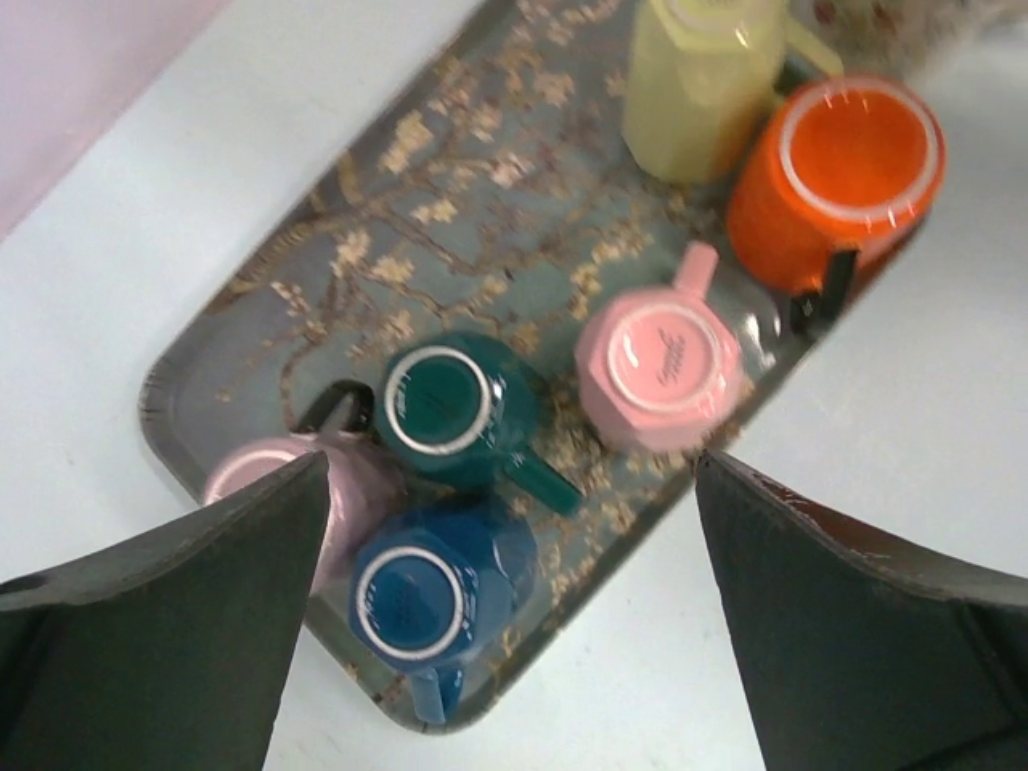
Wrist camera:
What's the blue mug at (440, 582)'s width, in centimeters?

~7.2 cm

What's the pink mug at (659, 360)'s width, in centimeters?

~6.8 cm

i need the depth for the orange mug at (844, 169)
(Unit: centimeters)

~29.3 cm

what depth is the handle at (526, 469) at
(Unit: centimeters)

~30.3 cm

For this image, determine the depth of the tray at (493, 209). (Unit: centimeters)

~40.5 cm

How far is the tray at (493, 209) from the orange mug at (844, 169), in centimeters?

~20.3 cm

